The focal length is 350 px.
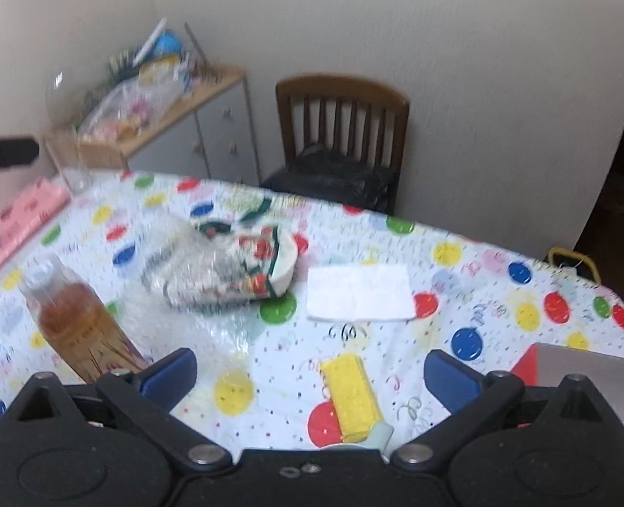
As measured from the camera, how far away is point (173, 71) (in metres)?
0.836

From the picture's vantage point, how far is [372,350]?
372mm

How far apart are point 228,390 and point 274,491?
0.327 metres

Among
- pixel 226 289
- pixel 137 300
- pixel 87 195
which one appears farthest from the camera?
pixel 87 195

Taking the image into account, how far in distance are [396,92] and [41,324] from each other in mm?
987

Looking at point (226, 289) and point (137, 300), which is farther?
point (137, 300)

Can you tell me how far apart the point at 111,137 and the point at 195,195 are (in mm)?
378

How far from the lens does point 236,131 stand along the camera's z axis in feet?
3.803

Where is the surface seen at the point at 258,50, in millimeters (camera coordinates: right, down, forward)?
(-180, -686, 1045)

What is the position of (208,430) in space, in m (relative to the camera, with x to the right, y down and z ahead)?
(-0.103, 0.175, 0.311)

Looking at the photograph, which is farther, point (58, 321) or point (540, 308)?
point (540, 308)

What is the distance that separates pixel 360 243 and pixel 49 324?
394 mm

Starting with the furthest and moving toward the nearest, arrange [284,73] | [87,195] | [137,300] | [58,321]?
1. [284,73]
2. [87,195]
3. [137,300]
4. [58,321]

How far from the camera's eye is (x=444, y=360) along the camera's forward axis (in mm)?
115

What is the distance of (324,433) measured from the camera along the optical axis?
0.307 m

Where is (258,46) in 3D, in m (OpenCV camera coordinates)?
(-0.180, -0.698, 1.035)

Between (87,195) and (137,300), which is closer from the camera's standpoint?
(137,300)

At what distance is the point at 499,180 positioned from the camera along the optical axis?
107.2 cm

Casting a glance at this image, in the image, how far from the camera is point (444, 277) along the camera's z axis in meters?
0.439

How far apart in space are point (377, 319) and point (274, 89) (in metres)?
1.002

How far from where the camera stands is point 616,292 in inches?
50.73

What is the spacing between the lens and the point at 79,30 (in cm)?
73.7

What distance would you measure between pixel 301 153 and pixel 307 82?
24.6 centimetres
